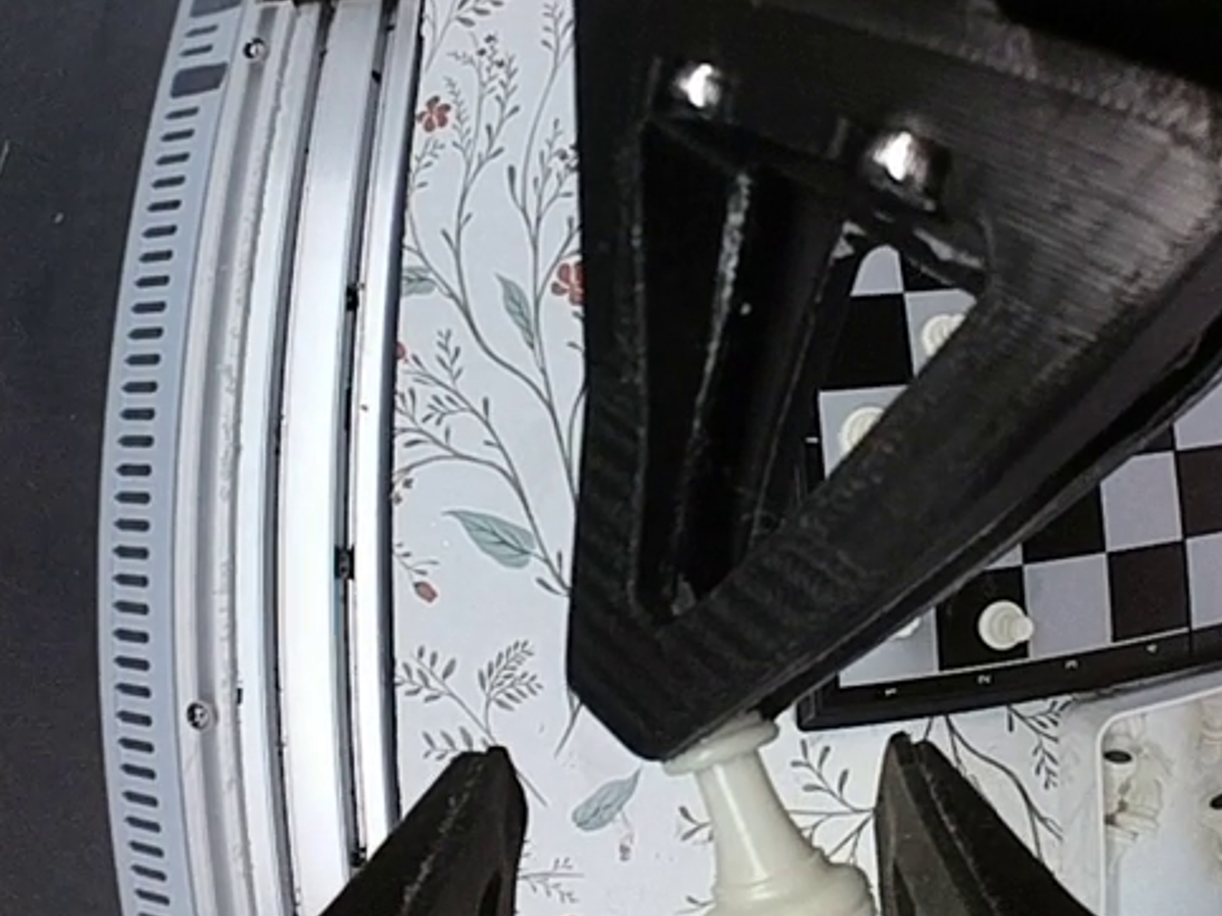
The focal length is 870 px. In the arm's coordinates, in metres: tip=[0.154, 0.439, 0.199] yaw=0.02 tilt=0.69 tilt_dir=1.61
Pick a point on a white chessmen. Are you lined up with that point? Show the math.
White chessmen: pixel (783, 902)
Spot straight below the gripper: (694, 788)
Error right in the picture ≈ 0.010 m
Error up in the picture ≈ -0.009 m
Picture right, in the arm's axes = (cos(yaw), sin(yaw)) = (cos(0.02), sin(0.02)) = (1.000, 0.020)
Picture up, in the arm's axes = (-sin(yaw), cos(yaw)) = (-0.020, 1.000)
Move = error right × picture right + error up × picture up = 0.010 × (1.000, 0.020) + (-0.009) × (-0.020, 1.000) = (0.010, -0.009) m
Target = tip + move = (0.154, 0.439) + (0.010, -0.009) = (0.164, 0.430) m
Length of the move = √(0.010² + (-0.009)²) = 0.013 m
Lined up (within 0.02 m)? 0.013 < 0.02, so yes
